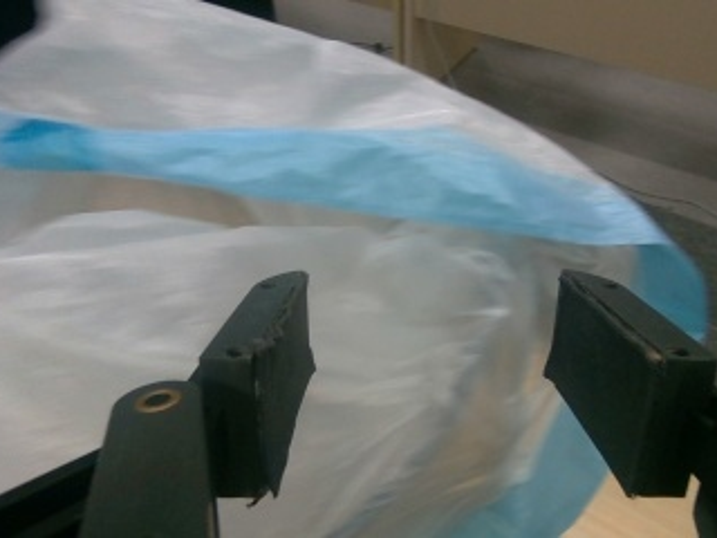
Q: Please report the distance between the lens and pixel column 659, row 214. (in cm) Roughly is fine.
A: roughly 135 cm
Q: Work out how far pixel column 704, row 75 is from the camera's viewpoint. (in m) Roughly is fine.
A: roughly 1.16 m
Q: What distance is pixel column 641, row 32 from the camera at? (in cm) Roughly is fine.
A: roughly 118 cm
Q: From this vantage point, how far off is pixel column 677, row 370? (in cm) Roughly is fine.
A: roughly 7 cm
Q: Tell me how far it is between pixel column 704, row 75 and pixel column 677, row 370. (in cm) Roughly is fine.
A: roughly 146 cm
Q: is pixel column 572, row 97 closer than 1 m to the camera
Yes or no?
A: no
